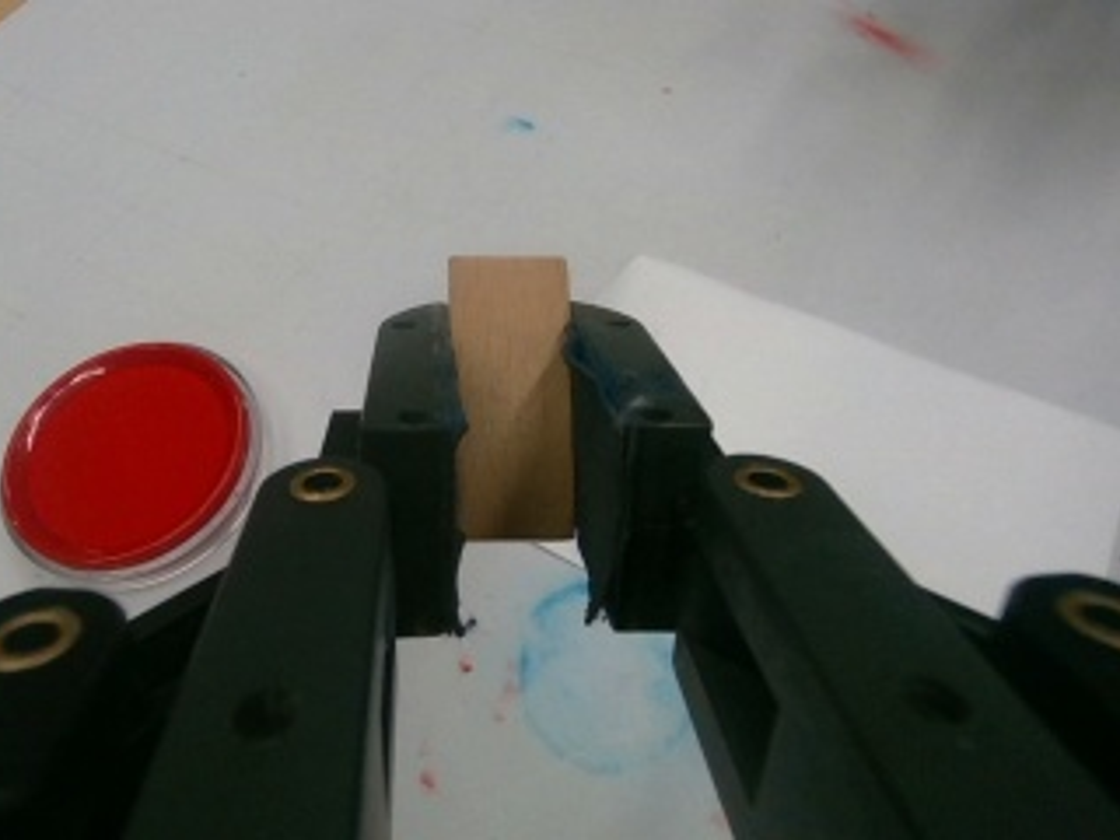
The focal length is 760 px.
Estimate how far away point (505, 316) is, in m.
0.105
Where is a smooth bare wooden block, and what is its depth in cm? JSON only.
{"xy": [509, 397], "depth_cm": 10.3}
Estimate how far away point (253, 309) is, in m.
0.268
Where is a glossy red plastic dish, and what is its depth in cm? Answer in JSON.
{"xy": [131, 460], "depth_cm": 22.8}
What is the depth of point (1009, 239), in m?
0.251
